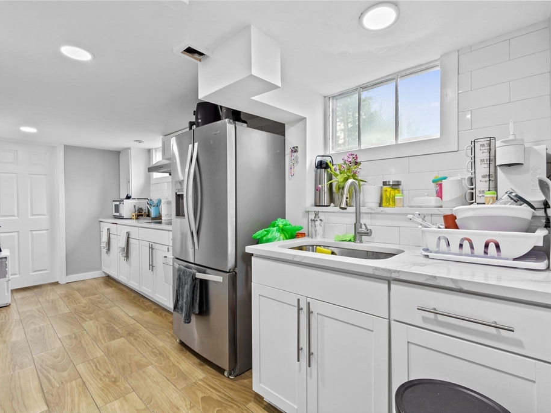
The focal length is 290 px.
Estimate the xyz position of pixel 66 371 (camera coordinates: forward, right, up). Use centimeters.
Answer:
(206, -154, -122)

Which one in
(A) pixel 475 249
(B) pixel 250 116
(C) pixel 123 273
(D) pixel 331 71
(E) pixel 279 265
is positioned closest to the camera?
(A) pixel 475 249

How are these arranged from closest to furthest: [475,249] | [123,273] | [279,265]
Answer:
1. [475,249]
2. [279,265]
3. [123,273]

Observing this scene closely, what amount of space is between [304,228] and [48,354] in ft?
7.72

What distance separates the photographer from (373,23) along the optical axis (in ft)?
4.92

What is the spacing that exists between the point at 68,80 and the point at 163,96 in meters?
0.71

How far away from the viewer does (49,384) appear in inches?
75.3

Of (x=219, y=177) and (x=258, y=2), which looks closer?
(x=258, y=2)

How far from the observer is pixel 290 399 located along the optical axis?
1.55 m

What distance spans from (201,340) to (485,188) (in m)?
2.10

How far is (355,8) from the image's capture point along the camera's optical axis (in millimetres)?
1398

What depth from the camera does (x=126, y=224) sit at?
386 centimetres

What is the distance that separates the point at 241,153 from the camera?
207 cm

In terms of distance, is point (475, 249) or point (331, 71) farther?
point (331, 71)

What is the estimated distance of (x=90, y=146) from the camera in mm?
4635

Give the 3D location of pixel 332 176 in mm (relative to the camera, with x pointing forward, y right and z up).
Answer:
(2263, 444, 236)

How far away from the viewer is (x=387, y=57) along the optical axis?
1850 mm

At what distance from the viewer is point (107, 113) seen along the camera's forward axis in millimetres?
2974

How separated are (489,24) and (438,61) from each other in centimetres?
36

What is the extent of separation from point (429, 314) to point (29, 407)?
2.30 metres

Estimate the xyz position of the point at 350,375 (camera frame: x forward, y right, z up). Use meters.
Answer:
(1.31, 0.33, -0.76)

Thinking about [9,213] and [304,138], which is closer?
[304,138]

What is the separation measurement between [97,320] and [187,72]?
266 cm
